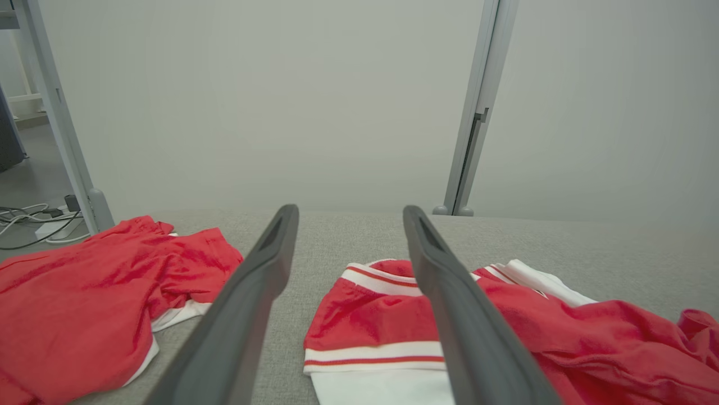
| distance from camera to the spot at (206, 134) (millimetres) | 662 |
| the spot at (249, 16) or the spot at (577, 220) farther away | spot at (577, 220) |
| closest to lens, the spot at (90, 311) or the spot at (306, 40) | spot at (90, 311) |
